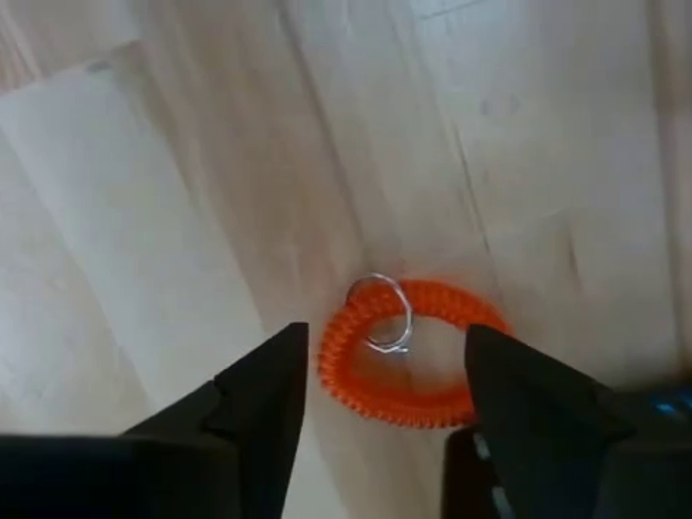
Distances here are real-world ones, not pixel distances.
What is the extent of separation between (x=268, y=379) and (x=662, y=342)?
11.7 centimetres

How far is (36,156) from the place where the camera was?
4.72 inches

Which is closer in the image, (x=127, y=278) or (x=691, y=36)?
(x=691, y=36)

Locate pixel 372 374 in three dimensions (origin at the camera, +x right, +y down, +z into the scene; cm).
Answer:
(0.8, 3.3, 13.6)

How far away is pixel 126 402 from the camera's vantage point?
0.472 feet

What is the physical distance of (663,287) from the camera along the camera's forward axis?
0.416 ft

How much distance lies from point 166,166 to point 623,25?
0.114 m

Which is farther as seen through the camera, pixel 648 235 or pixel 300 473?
pixel 300 473

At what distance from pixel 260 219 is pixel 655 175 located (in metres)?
0.101

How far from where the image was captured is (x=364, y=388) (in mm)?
133

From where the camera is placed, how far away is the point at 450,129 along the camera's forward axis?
4.53 inches

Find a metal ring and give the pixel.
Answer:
(410, 317)

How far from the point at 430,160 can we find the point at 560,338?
0.063m

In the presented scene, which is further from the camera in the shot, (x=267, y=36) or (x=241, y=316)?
(x=241, y=316)

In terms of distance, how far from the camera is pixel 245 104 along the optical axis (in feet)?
0.376

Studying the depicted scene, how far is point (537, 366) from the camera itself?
8.0cm

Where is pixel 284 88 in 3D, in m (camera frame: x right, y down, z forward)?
(-0.015, -0.041, 0.113)

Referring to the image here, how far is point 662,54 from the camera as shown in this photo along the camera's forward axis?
0.355 feet
